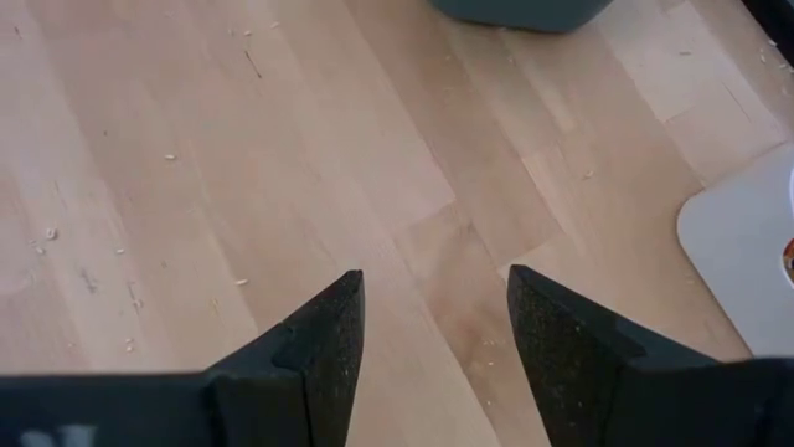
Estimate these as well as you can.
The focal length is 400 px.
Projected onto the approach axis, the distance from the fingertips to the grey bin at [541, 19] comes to 18.4 centimetres.
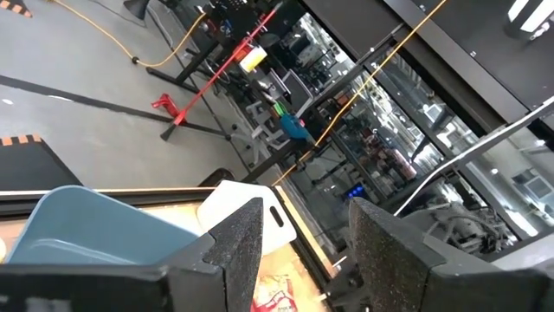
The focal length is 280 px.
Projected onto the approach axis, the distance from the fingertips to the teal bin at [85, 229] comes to 16.9 centimetres.
